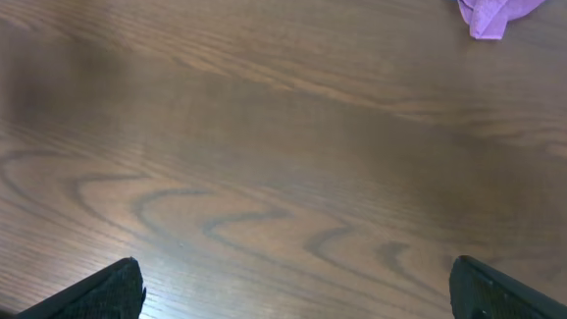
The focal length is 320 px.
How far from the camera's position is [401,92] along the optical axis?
1.570 ft

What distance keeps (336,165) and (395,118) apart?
11.6 centimetres

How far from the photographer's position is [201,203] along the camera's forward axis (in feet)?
1.389

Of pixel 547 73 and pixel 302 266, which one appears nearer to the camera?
pixel 302 266

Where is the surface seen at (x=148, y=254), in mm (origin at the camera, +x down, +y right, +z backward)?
(120, -170, -402)

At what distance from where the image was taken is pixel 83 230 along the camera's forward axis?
413 millimetres

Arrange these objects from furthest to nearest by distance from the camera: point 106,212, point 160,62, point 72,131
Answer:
point 160,62 → point 72,131 → point 106,212

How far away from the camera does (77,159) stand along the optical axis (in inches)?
17.62

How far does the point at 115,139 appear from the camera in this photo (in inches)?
17.99

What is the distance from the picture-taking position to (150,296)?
0.385 metres

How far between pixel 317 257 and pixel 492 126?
0.322 meters

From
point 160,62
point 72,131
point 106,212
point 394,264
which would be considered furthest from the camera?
point 160,62

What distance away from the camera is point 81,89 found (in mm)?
487

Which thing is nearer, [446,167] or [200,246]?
[200,246]

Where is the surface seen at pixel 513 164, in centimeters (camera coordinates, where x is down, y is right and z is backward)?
(0.7, 32.4, -43.6)

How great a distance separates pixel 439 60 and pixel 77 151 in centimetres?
55.8

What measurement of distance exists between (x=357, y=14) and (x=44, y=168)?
52.8cm

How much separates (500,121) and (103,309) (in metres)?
0.537

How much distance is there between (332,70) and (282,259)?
0.291 meters

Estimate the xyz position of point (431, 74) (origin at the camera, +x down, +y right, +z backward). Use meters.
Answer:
(-0.133, 0.230, -0.489)

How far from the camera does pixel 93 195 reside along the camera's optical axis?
1.408ft

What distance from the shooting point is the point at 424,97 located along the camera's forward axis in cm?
47.5

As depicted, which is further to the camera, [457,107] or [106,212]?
[457,107]
